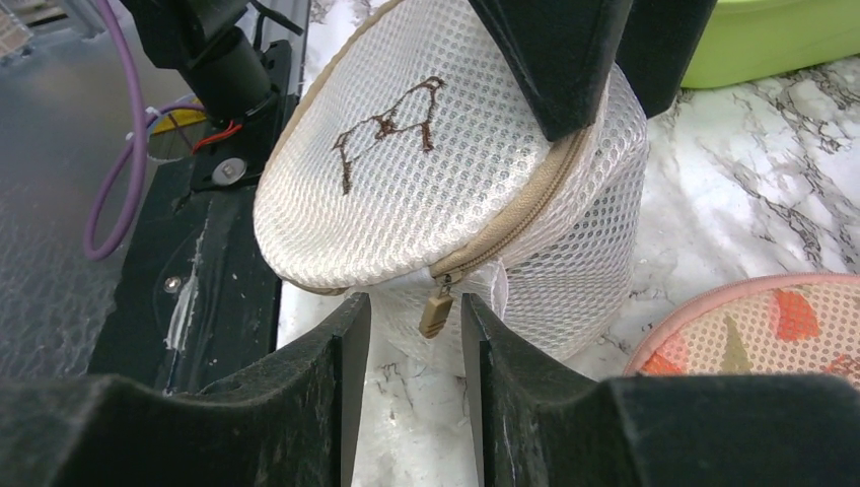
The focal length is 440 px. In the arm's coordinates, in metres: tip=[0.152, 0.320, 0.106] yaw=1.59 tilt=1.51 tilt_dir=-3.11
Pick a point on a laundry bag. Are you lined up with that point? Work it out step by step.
Laundry bag: pixel (425, 205)
Going straight down, the gripper lands at: (413, 300)
Gap right in the image ≈ 0.008 m
Gap up in the image ≈ 0.023 m
Image right, in the arm's axes = (cos(yaw), sin(yaw)) = (cos(1.59), sin(1.59)) = (-0.019, 1.000)
Image up, in the arm's axes = (-sin(yaw), cos(yaw)) = (-1.000, -0.019)
Move = gap right * image right + gap up * image up = 0.008 * (-0.019, 1.000) + 0.023 * (-1.000, -0.019) = (-0.023, 0.008) m
Goal = tip + move = (0.152, 0.320) + (-0.023, 0.008) = (0.129, 0.328) m
Distance to move = sqrt((-0.023)^2 + 0.008^2) = 0.024 m
Lined up (within 0.02 m)? 0.024 >= 0.02, so no
